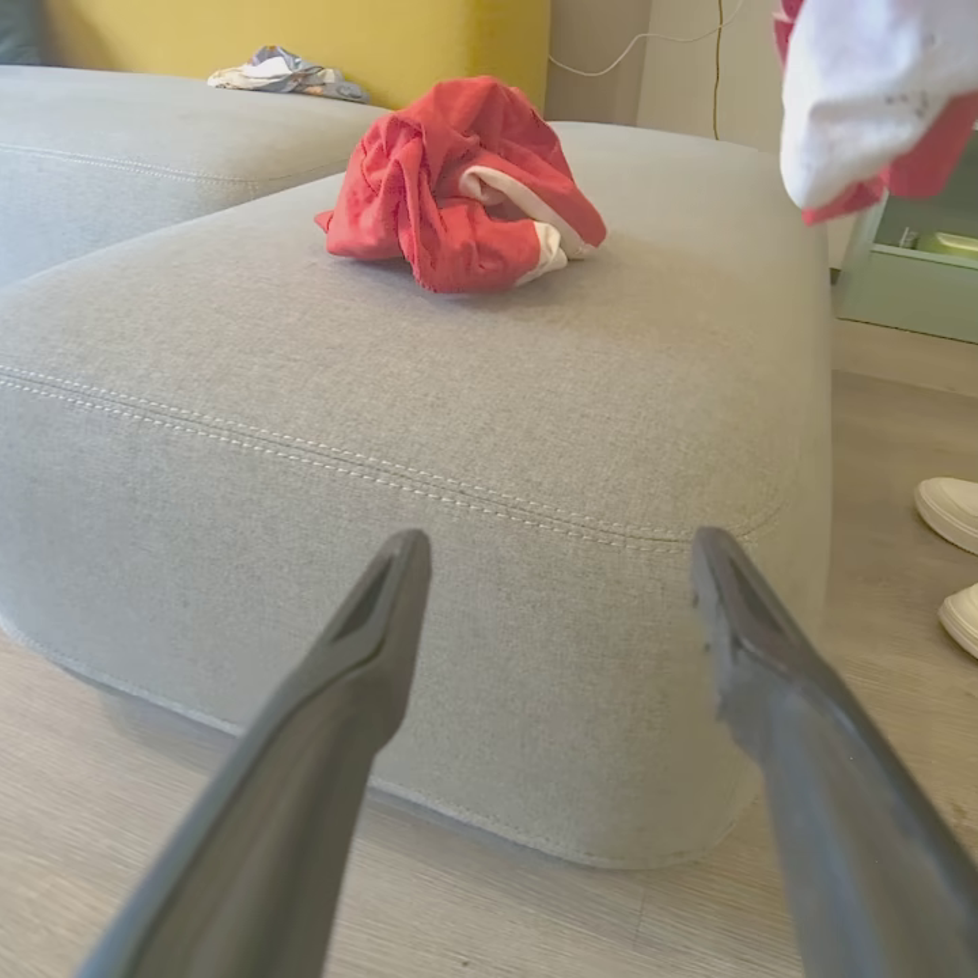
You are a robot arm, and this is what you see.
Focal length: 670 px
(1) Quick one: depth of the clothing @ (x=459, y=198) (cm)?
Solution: Approximately 37.9cm.
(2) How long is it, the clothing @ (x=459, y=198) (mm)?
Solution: Looks like 152mm.
